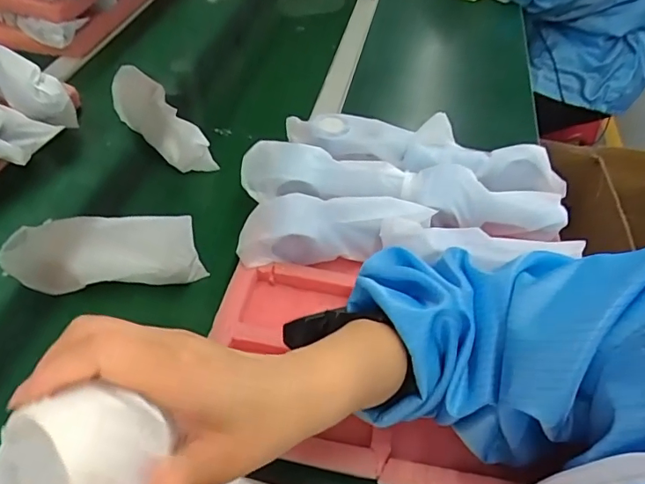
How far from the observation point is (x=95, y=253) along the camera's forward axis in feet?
1.56

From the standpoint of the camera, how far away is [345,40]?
998 millimetres

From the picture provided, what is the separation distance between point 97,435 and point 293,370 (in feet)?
0.35

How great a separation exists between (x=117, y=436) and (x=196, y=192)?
0.59 metres

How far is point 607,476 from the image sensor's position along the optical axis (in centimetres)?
24.7

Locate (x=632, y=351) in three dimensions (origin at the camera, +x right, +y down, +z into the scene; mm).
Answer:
(150, 53, 243)

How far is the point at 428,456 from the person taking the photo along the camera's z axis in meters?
0.40

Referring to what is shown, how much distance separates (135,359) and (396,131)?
480mm

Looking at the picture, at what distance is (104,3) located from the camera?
851 mm

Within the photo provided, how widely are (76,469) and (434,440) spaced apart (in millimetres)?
293

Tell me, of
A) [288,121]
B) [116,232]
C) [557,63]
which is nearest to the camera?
[116,232]

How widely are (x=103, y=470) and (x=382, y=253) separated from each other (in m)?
0.28

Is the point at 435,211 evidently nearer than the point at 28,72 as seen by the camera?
Yes

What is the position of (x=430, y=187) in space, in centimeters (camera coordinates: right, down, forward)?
(11.6, -5.8, 53.5)

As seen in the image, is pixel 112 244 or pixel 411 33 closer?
pixel 112 244

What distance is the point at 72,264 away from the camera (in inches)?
18.85

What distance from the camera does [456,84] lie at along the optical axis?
1.23 m

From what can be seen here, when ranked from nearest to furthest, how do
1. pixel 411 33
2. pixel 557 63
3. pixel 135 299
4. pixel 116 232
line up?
pixel 116 232 → pixel 135 299 → pixel 411 33 → pixel 557 63

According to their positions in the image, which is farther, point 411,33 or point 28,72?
point 411,33

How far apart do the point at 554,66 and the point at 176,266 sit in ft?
3.70

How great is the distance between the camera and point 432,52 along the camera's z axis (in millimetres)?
1144

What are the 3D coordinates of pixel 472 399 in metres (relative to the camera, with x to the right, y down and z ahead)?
(0.103, 0.108, 0.341)

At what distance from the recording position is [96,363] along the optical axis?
20.8 cm
